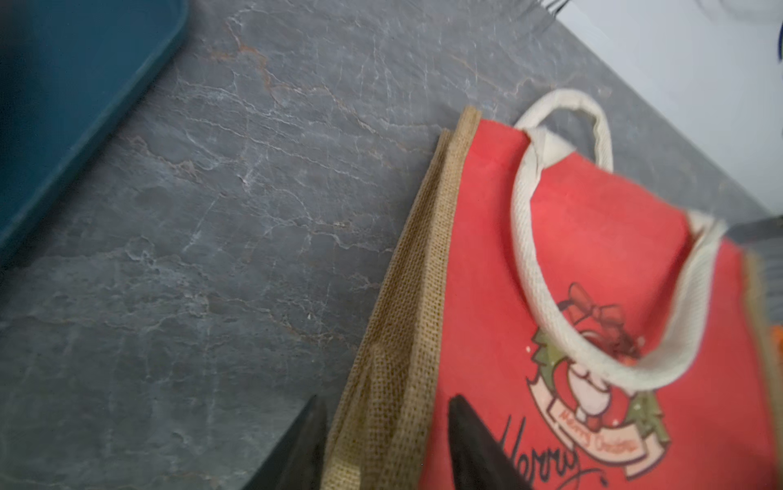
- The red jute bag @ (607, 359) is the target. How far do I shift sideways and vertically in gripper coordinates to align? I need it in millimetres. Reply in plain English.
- To line the gripper up with the red jute bag @ (607, 359) in its own frame, it should move 133 millimetres right and 43 millimetres down.
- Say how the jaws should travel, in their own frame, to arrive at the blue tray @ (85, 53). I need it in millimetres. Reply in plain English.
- The move is 148 millimetres left, 107 millimetres up and 97 millimetres forward.
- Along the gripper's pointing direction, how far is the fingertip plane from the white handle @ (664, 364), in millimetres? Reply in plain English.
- Around 63 millimetres forward.
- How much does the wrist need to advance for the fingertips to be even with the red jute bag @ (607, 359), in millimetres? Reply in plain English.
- Something like 56 millimetres.
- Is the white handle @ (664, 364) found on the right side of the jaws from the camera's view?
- yes
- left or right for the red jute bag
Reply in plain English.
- Right!
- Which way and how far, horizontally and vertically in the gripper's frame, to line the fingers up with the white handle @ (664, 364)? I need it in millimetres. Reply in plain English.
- The alignment correction needed for the white handle @ (664, 364) in the tool frame is 179 millimetres right and 55 millimetres down.
